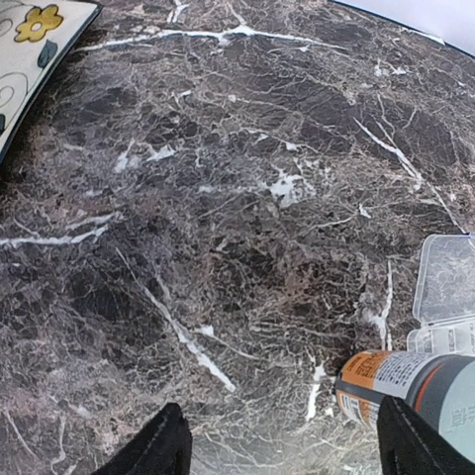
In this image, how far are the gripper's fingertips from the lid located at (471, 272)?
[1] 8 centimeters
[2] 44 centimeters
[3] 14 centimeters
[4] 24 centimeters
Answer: [4]
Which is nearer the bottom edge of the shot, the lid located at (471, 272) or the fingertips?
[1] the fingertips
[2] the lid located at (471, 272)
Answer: [1]
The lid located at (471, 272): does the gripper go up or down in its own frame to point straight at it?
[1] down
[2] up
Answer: [1]
